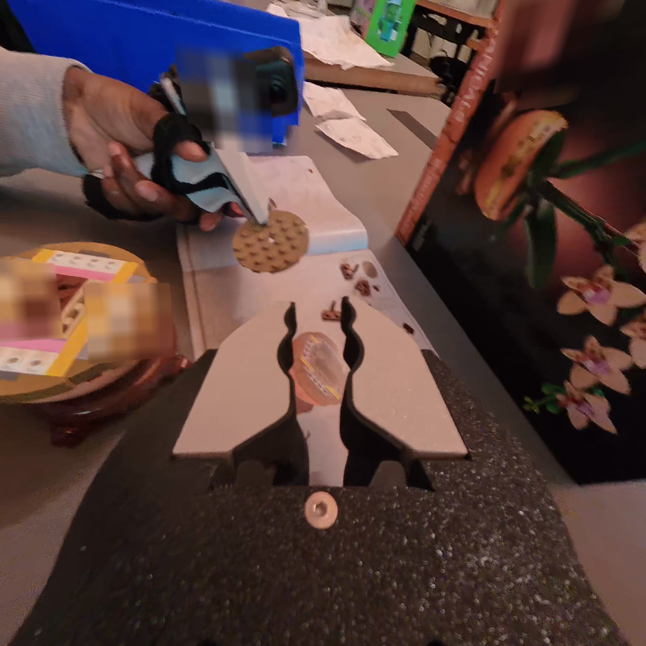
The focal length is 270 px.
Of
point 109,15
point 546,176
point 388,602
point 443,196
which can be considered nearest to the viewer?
point 388,602

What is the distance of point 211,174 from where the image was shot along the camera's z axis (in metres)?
0.179

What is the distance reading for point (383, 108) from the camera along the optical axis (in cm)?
55.6

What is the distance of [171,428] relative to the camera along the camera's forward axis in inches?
2.66

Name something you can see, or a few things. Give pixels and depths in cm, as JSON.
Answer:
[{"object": "round tan studded plate", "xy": [271, 242], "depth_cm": 16.6}, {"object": "dark set box", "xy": [524, 279], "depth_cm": 18.2}, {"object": "open instruction booklet", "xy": [244, 300], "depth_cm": 21.8}, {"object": "blue bin", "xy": [146, 42], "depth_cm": 28.3}]

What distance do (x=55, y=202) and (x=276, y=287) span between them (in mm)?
218

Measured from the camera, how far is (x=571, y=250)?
0.155 metres

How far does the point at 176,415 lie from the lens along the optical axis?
71mm

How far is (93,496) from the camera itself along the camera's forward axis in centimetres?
5.5

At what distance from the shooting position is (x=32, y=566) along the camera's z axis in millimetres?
117

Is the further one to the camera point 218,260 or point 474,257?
point 218,260

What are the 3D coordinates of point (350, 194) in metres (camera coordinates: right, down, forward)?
(0.034, -0.160, 0.340)

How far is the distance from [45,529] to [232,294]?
16.0cm

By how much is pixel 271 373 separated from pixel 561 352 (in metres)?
0.186

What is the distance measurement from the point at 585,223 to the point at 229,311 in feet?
0.747

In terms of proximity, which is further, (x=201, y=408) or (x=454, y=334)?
(x=454, y=334)

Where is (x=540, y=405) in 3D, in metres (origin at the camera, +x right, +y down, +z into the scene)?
(0.150, 0.057, 0.187)

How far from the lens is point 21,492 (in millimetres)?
130
